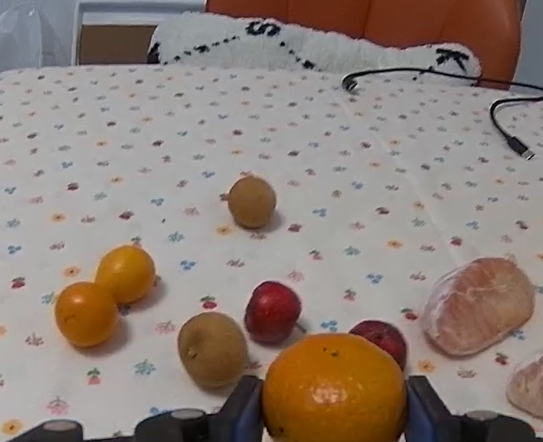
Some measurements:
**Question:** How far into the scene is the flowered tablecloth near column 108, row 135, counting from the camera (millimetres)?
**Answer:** 378

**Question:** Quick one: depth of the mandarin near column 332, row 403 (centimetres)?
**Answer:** 12.8

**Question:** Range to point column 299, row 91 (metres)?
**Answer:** 0.481

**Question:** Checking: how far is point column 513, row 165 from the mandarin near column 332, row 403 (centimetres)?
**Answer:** 33.2

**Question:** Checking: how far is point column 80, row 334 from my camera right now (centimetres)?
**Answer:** 21.4

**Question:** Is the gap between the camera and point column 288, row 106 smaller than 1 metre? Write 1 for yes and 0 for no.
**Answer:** 1

